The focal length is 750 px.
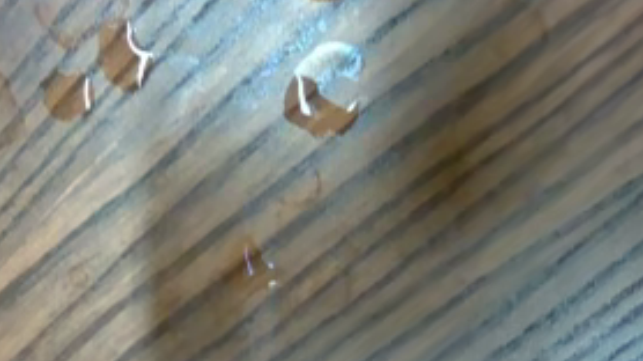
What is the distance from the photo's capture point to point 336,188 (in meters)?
0.14

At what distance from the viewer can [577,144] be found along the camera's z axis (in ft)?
0.45

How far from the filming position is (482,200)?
0.14 meters

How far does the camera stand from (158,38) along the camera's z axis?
0.466 feet

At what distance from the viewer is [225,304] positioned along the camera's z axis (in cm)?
15.1

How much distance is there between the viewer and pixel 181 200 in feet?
0.48

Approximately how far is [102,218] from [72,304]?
0.067 feet

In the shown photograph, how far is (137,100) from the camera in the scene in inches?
5.70

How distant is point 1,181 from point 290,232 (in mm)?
60

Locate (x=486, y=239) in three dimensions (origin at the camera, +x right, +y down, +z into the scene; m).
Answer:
(0.031, 0.011, 0.143)

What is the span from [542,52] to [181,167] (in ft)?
0.23

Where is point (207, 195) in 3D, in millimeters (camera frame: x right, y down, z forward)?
(-22, 3, 147)

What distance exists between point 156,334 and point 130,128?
0.04 m

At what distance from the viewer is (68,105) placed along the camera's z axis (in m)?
0.15

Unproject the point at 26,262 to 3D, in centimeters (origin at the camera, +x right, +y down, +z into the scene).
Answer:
(-6.1, 1.7, 15.4)

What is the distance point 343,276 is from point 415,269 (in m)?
0.01

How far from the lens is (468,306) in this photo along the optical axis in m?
0.15
